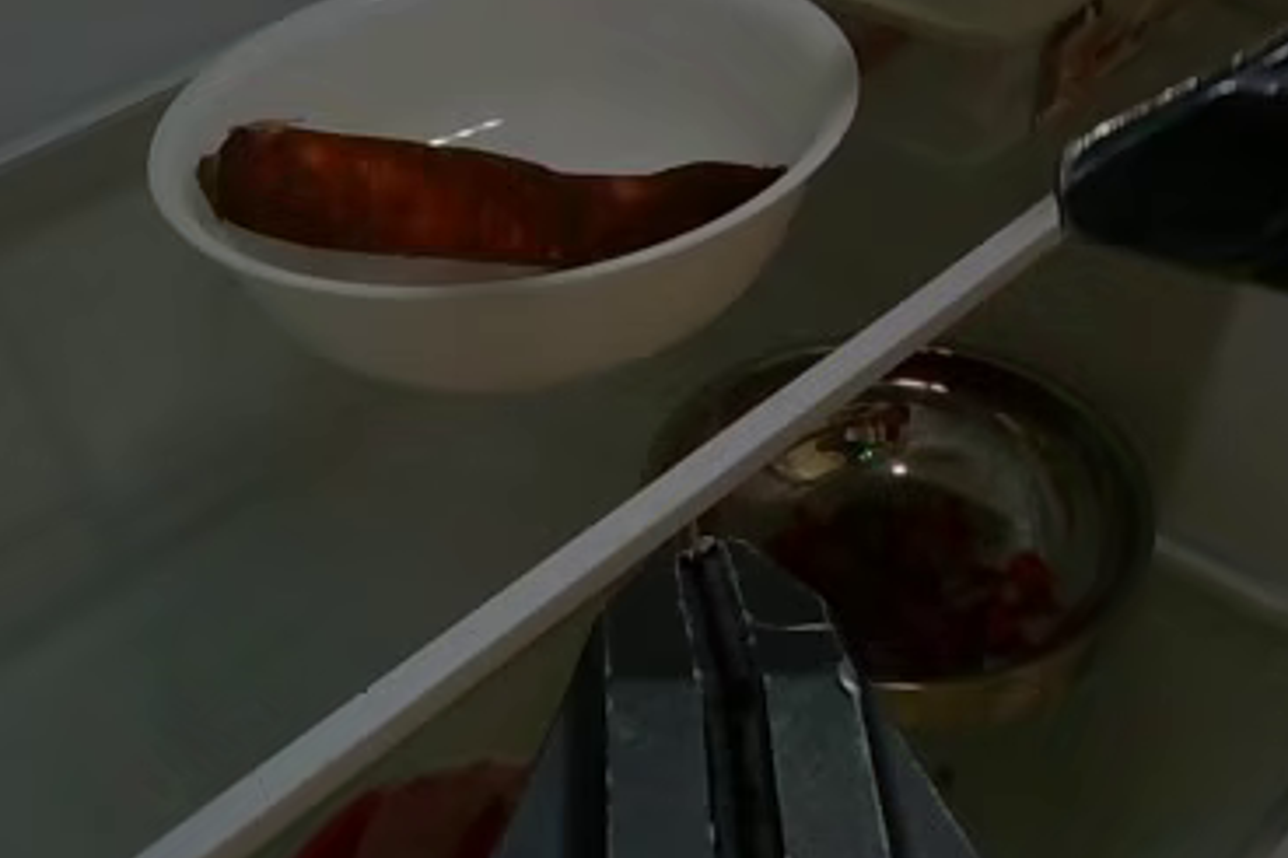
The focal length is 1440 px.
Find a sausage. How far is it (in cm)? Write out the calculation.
Location: (292, 183)
Edges: (481, 260), (491, 155)
Size in the image = sqrt((491 - 481)^2 + (260 - 155)^2) = 105 px
True size: about 2.3 cm
Depth = focal length * true size / size in the image = 1440 * 2.3 / 105 = 31.5 cm
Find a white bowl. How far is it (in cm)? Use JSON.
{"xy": [572, 61], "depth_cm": 34.3}
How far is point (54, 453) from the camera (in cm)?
43.9
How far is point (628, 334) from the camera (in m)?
0.27
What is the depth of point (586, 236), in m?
0.29
